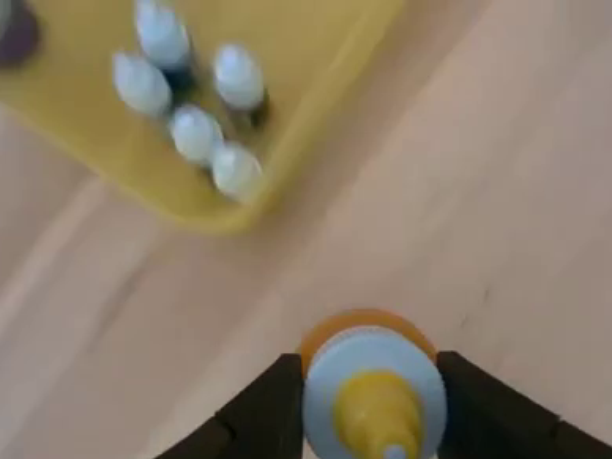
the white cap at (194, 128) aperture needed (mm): 19
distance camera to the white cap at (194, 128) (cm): 18.5
